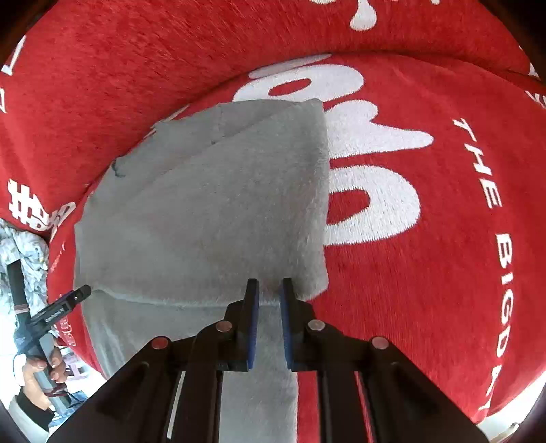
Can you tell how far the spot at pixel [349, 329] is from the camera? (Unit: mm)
About 128 mm from the camera.
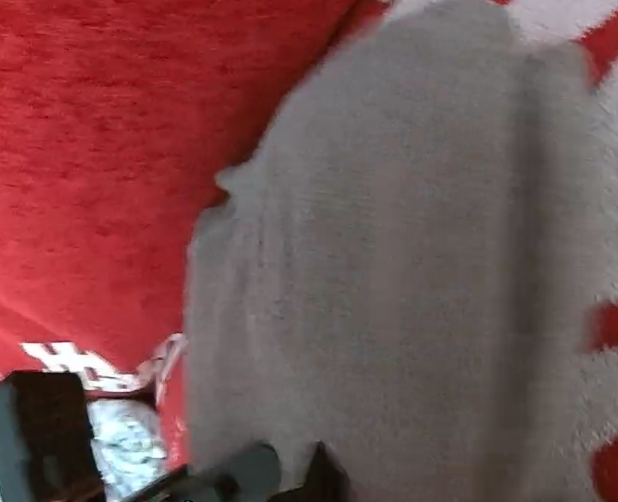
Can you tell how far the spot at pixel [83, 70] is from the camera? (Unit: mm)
About 151 mm from the camera.
